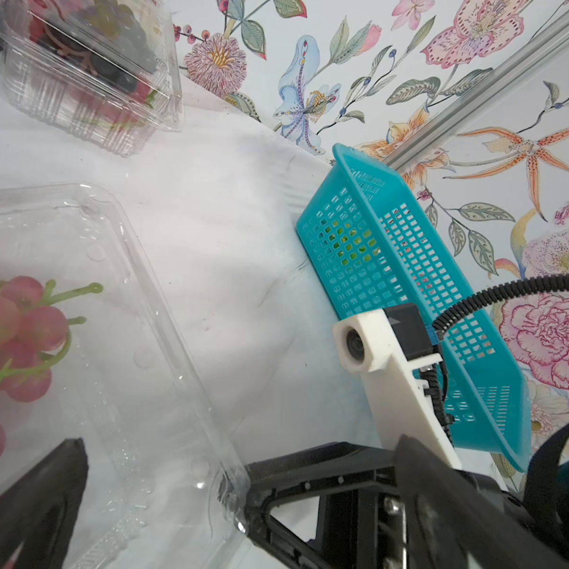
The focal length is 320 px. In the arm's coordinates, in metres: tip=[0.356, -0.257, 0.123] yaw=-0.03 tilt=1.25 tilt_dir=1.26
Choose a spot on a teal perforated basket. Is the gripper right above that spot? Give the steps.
Teal perforated basket: pixel (380, 257)
Where the gripper would land: (102, 496)
Offset right in the image ~ 0.202 m
Offset up in the image ~ 0.204 m
Image right, in the arm's axes = (cos(yaw), sin(yaw)) = (cos(-0.03), sin(-0.03)) = (1.000, -0.030)
Image up, in the arm's axes = (-sin(yaw), cos(yaw)) = (0.030, 1.000)
Move = offset right * image right + offset up * image up = 0.202 * (1.000, -0.030) + 0.204 * (0.030, 1.000) = (0.208, 0.198) m
New position = tip + move = (0.356, -0.257) + (0.208, 0.198) = (0.564, -0.059) m
Length of the move = sqrt(0.208**2 + 0.198**2) = 0.287 m
Lined up (within 0.02 m)? 0.287 >= 0.02, so no
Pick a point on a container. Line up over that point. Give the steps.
Container: pixel (92, 72)
Where the gripper would land: (102, 496)
Offset right in the image ~ -0.091 m
Offset up in the image ~ 0.216 m
Image right, in the arm's axes = (cos(yaw), sin(yaw)) = (cos(-0.03), sin(-0.03)) = (1.000, -0.030)
Image up, in the arm's axes = (-sin(yaw), cos(yaw)) = (0.030, 1.000)
Move = offset right * image right + offset up * image up = -0.091 * (1.000, -0.030) + 0.216 * (0.030, 1.000) = (-0.085, 0.219) m
New position = tip + move = (0.356, -0.257) + (-0.085, 0.219) = (0.271, -0.038) m
Length of the move = sqrt((-0.085)**2 + 0.219**2) = 0.235 m
Lined up before moving (within 0.02 m)? 0.235 >= 0.02, so no
